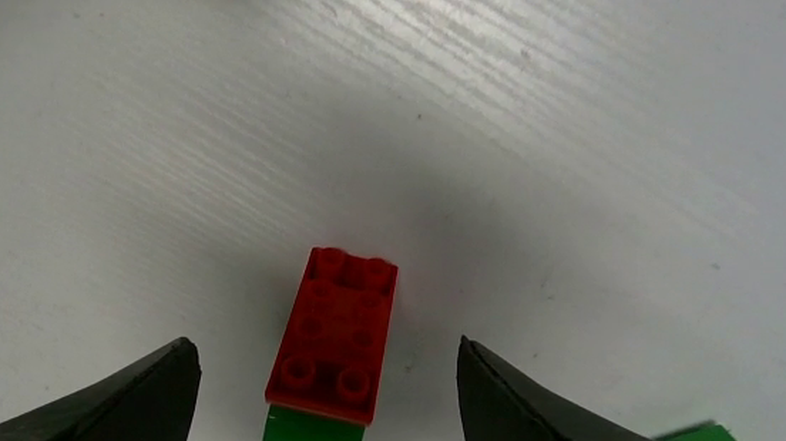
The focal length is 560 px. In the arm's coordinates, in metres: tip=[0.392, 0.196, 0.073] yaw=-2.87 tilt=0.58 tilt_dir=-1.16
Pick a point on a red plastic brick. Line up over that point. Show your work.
Red plastic brick: at (326, 373)
Spot straight below the gripper: (339, 312)
Gap right in the picture ≈ -0.002 m
Gap up in the picture ≈ -0.014 m
Picture right, in the arm's axes = (cos(yaw), sin(yaw)) = (cos(-2.87), sin(-2.87)) = (-0.963, -0.268)
Picture up, in the arm's axes = (-sin(yaw), cos(yaw)) = (0.268, -0.963)
Move = gap right · picture right + gap up · picture up = -0.002 · (-0.963, -0.268) + (-0.014) · (0.268, -0.963) = (-0.002, 0.014) m
Target = tip + move = (0.392, 0.196) + (-0.002, 0.014) = (0.390, 0.210) m
Distance to move = √((-0.002)² + 0.014²) = 0.014 m
Lined up to begin with (within 0.02 m)? 0.014 < 0.02, so yes
